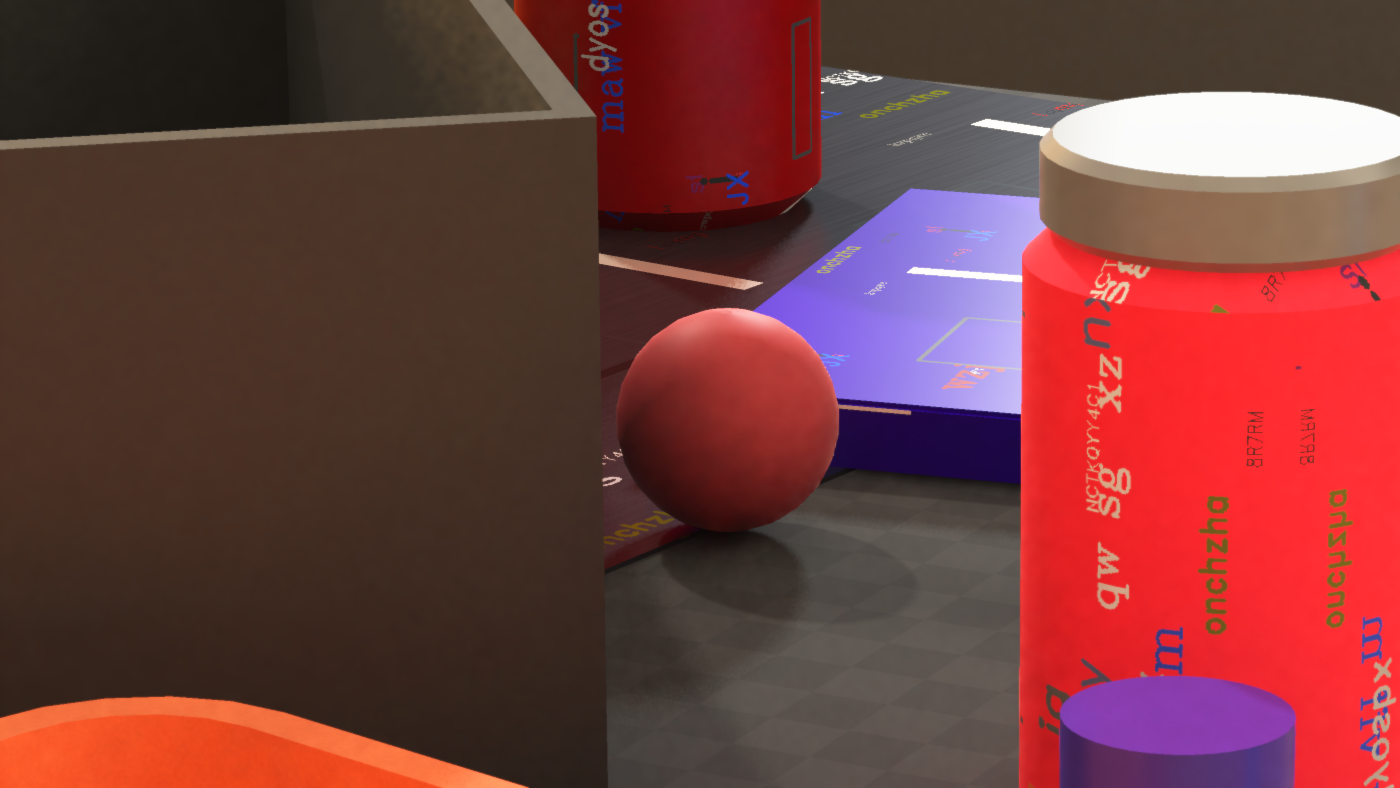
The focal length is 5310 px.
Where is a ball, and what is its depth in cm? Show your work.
Position in the image: (727, 420)
Edge pixels: (700, 312), (754, 527)
Size in the image = √((754 - 700)² + (527 - 312)²) = 222 px
Physical size ≈ 4.2 cm
Distance from the camera = focal length × physical size / size in the image = 5310 × 4.2 / 222 = 100.5 cm
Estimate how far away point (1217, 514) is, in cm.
80.6
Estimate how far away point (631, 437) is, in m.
1.009
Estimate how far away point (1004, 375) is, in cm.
107.3
